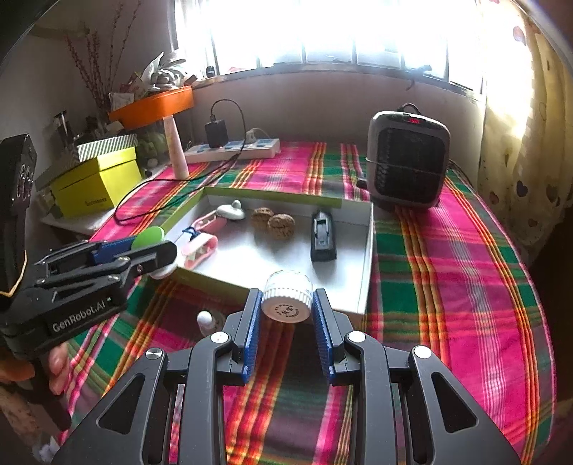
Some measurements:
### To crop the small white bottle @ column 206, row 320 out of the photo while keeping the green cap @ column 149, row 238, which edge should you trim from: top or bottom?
Bottom.

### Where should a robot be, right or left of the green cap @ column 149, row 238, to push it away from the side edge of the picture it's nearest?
Left.

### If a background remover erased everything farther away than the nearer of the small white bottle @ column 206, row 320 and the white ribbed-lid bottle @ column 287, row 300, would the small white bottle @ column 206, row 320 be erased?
Yes.

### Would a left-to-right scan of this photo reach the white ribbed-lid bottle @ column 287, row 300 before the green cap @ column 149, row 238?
No.

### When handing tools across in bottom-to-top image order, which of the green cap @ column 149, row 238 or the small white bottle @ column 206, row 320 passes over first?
The small white bottle.

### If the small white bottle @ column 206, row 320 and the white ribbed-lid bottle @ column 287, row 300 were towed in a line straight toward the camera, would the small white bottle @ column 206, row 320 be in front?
No.

